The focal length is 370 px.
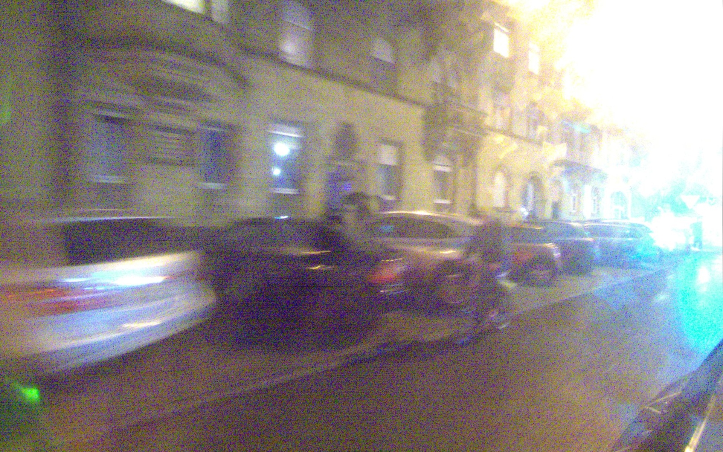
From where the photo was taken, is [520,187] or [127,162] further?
[520,187]

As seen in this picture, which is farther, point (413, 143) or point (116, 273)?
point (413, 143)

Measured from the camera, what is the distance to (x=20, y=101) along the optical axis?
289 inches

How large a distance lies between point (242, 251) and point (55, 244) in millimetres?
2454

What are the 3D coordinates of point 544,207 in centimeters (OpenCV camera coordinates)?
(1097, -80, 2180)

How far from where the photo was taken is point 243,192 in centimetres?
1023

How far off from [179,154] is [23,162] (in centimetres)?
297

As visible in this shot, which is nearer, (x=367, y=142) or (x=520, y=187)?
(x=367, y=142)

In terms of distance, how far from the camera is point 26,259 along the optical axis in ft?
8.90

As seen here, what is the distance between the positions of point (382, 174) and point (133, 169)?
8432 millimetres

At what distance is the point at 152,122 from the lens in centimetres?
884

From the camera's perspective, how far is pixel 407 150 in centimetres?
1421

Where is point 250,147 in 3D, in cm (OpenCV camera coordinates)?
(-293, -199, 1036)

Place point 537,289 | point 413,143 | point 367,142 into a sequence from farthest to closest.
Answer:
1. point 413,143
2. point 367,142
3. point 537,289

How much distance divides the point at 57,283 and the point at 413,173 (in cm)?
1271

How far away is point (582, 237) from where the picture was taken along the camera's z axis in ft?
34.8

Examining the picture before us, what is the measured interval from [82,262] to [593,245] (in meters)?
11.6

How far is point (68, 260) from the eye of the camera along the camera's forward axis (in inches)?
110

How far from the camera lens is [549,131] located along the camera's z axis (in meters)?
21.6

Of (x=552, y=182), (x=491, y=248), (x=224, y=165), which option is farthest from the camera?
(x=552, y=182)

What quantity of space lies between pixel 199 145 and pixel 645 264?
48.8 feet

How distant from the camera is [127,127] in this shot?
878 cm

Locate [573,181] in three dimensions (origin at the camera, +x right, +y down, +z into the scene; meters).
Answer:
(13.65, -2.42, 23.53)
